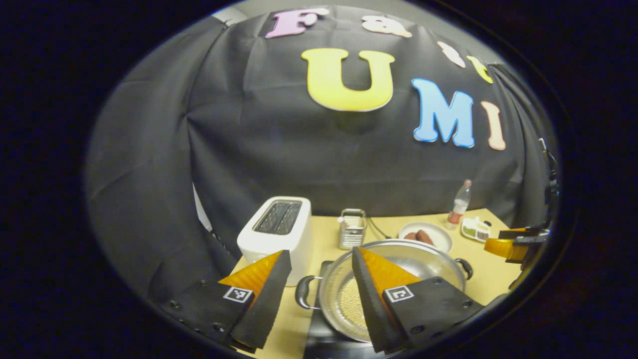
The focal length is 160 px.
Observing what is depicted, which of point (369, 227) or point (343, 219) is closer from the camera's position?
point (343, 219)

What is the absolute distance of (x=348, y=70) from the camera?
1.409 feet

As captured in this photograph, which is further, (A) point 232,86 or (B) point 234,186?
(B) point 234,186

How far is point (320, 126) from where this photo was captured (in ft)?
1.67

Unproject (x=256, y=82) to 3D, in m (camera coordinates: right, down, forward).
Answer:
(-0.225, -0.404, 0.439)

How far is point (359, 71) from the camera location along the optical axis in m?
0.43

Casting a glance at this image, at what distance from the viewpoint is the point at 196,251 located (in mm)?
413

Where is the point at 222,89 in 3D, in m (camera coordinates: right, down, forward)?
(-0.376, -0.405, 0.436)

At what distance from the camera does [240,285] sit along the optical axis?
0.249 ft

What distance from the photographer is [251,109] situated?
0.48 meters

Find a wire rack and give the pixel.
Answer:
[352,229]

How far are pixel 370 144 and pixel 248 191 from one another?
0.52 m

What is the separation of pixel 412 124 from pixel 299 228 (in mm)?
560

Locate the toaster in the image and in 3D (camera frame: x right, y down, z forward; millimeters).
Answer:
[277,235], at (-80, 119, 286)

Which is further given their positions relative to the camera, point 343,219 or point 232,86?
point 232,86

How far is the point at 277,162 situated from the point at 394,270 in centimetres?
53.1

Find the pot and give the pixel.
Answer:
(346, 302)

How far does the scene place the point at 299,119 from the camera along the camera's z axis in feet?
1.63

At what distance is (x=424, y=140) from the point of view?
51.5 centimetres

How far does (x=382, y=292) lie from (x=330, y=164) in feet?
1.69

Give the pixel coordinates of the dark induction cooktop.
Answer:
[324, 339]
